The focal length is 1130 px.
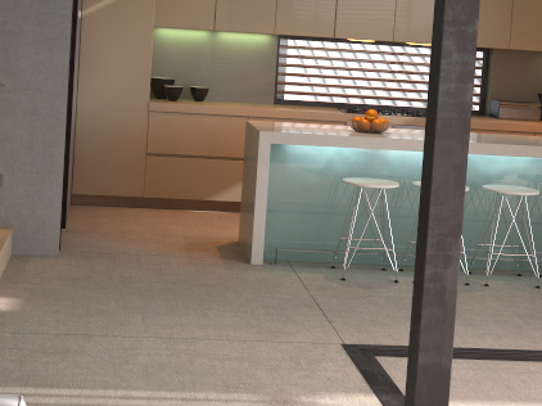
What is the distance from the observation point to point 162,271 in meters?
7.27

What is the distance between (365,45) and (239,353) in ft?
17.5

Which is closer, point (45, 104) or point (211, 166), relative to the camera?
point (45, 104)

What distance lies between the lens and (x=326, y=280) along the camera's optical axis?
736 centimetres

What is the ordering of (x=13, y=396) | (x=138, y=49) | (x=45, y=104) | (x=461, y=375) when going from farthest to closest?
(x=138, y=49)
(x=45, y=104)
(x=461, y=375)
(x=13, y=396)

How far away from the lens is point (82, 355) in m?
5.40

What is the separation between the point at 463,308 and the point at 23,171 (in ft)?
9.57

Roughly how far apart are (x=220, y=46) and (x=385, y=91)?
5.30 feet

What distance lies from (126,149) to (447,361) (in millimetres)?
5879

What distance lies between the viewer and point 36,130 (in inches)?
289

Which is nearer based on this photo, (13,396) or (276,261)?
(13,396)

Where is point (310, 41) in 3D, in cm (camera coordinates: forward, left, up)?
(1031, -36, 148)

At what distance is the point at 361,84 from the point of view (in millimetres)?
10432

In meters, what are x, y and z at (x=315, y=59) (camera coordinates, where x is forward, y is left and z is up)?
(10.34, -0.41, 1.31)

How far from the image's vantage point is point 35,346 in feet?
18.0

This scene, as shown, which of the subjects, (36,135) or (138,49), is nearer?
(36,135)

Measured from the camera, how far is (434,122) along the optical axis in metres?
3.84

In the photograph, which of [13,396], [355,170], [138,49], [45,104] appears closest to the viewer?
[13,396]

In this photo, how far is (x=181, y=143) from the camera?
953cm

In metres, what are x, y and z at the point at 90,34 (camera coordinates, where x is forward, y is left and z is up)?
(9.28, 1.50, 1.40)

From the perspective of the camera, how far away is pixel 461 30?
3790 mm

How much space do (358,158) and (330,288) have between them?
3.61 ft

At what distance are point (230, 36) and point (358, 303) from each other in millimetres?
3958
